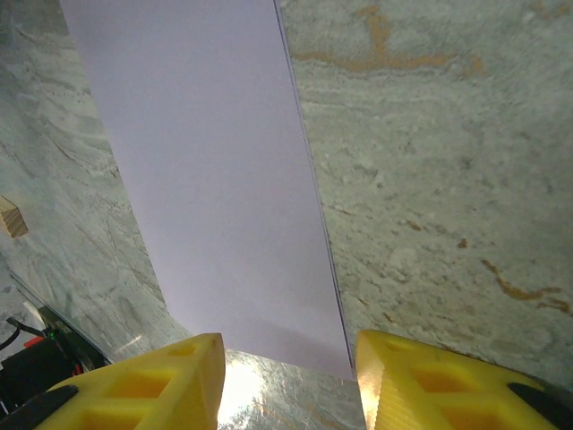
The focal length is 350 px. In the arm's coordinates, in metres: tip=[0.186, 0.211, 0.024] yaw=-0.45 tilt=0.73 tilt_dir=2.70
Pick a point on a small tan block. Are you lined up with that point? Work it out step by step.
Small tan block: at (12, 223)
Where the gripper would land, going straight down: (319, 322)
Gap right in the picture ≈ -0.355 m
Gap up in the picture ≈ -0.075 m (as if seen from straight overhead; perspective puts the point's pixel above the landing spot)
Picture right, in the arm's axes = (cos(yaw), sin(yaw)) = (cos(-0.45), sin(-0.45)) = (0.900, -0.435)
Picture up, in the arm's axes = (-sin(yaw), cos(yaw)) = (0.435, 0.900)
Move = gap right × picture right + gap up × picture up = -0.355 × (0.900, -0.435) + (-0.075) × (0.435, 0.900) = (-0.352, 0.087) m
Goal = tip + move = (0.186, 0.211) + (-0.352, 0.087) = (-0.166, 0.298) m
Length of the move = √((-0.352)² + 0.087²) = 0.363 m
Lined up (within 0.02 m)? 0.363 ≥ 0.02, so no
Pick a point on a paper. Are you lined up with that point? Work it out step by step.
Paper: at (193, 91)
Where the gripper would land, going straight down: (319, 322)
Gap right in the picture ≈ -0.043 m
Gap up in the picture ≈ 0.061 m
Picture right, in the arm's axes = (cos(yaw), sin(yaw)) = (cos(-0.45), sin(-0.45)) = (0.900, -0.435)
Picture up, in the arm's axes = (-sin(yaw), cos(yaw)) = (0.435, 0.900)
Move = gap right × picture right + gap up × picture up = -0.043 × (0.900, -0.435) + 0.061 × (0.435, 0.900) = (-0.012, 0.074) m
Goal = tip + move = (0.186, 0.211) + (-0.012, 0.074) = (0.174, 0.285) m
Length of the move = √((-0.012)² + 0.074²) = 0.075 m
Lined up (within 0.02 m)? 0.075 ≥ 0.02, so no
